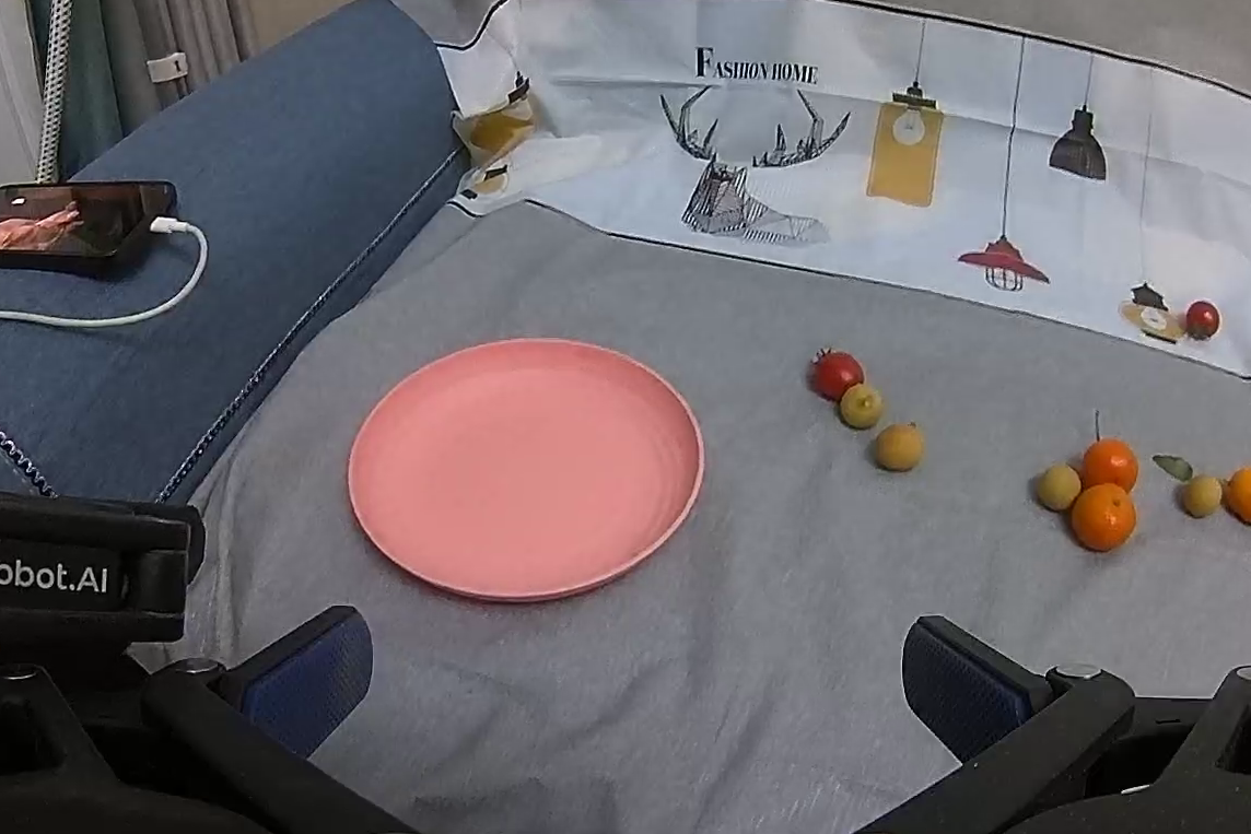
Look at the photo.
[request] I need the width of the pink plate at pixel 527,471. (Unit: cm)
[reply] Looks like 20 cm.
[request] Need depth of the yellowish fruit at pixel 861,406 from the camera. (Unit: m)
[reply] I'd estimate 0.50 m.
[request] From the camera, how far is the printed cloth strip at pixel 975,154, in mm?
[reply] Maybe 683 mm.
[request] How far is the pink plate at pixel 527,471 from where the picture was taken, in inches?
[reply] Roughly 18 in from the viewpoint.
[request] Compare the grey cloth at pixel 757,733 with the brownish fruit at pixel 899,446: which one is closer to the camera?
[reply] The grey cloth is closer to the camera.
